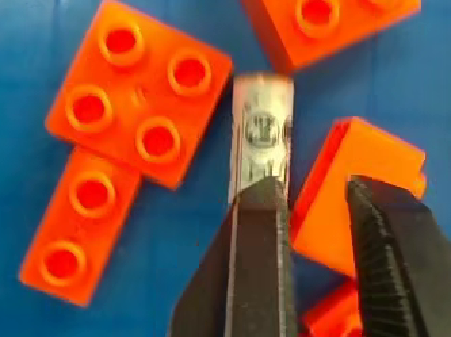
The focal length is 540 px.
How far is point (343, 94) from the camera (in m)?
0.140
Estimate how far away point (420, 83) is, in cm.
14.5
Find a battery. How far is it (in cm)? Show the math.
Position in the image: (259, 129)
Endpoints: (233, 136), (290, 139)
Span in pixels = sqrt((290 - 233)^2 + (139 - 136)^2) = 57 px
Actual span: about 1.3 cm
Depth = focal length * actual span / span in pixels = 540 * 1.3 / 57 = 12.3 cm
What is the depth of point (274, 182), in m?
0.098
